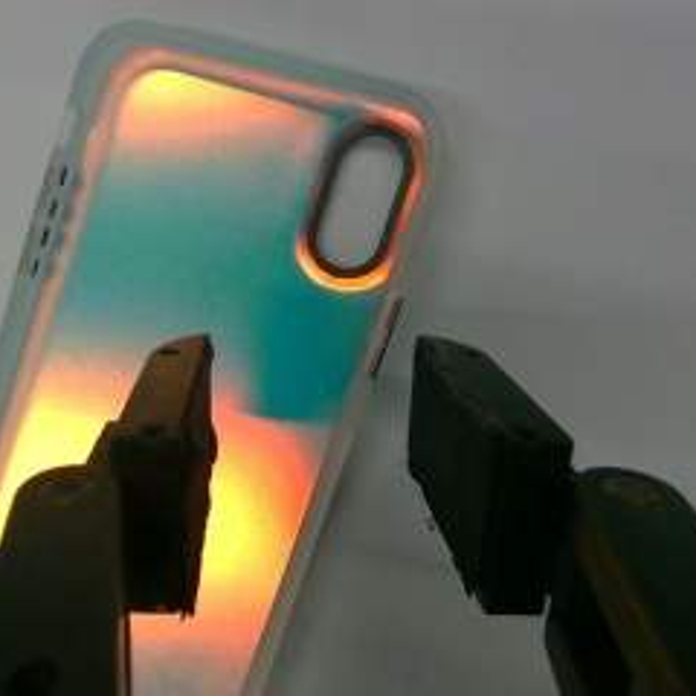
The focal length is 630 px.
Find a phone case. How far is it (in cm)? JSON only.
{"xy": [213, 126], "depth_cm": 12.7}
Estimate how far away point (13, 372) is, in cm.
13.8
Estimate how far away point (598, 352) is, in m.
0.117
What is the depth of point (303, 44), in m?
0.124
